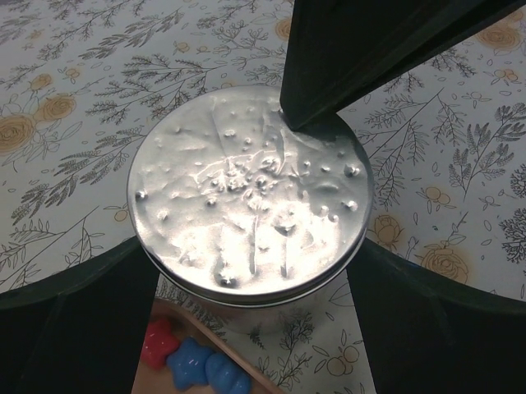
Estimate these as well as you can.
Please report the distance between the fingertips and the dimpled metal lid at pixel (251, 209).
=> around 48 mm
